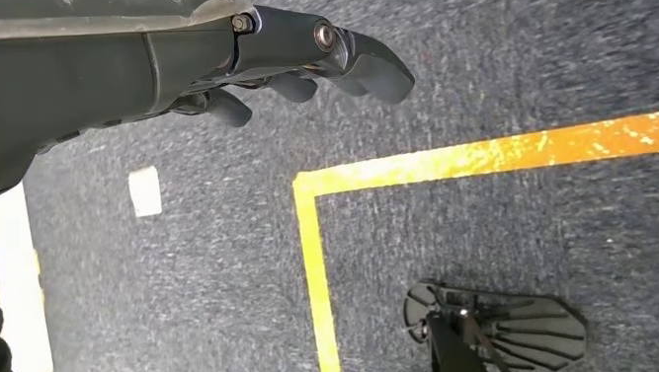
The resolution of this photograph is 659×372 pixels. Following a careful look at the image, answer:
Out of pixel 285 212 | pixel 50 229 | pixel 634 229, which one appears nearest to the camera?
pixel 634 229

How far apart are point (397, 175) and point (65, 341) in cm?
121.1

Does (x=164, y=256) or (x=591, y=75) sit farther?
(x=164, y=256)

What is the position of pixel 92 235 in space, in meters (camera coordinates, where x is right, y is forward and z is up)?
(-0.643, 1.108, -0.134)

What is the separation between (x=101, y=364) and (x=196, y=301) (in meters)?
0.502

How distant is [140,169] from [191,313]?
35.4cm

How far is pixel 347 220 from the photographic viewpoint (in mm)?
715

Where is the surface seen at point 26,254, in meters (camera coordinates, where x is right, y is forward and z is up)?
(-1.040, 1.376, -0.233)

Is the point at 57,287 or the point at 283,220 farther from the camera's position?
the point at 57,287

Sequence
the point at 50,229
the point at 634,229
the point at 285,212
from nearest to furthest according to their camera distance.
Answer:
1. the point at 634,229
2. the point at 285,212
3. the point at 50,229

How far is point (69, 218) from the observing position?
3.803 ft

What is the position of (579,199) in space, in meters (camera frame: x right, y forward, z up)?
(0.308, 0.551, -0.018)

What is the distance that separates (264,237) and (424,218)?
314 mm

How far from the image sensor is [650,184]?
514 mm

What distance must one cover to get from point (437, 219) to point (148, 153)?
26.09 inches

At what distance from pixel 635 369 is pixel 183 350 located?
0.853 metres

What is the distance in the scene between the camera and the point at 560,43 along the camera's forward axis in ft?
1.790

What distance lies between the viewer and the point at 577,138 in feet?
1.790

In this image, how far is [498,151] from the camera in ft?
1.938

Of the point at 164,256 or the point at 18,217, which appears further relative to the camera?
the point at 18,217

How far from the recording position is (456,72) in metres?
0.608

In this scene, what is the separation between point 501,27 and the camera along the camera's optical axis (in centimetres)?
57.6

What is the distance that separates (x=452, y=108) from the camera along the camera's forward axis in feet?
2.020
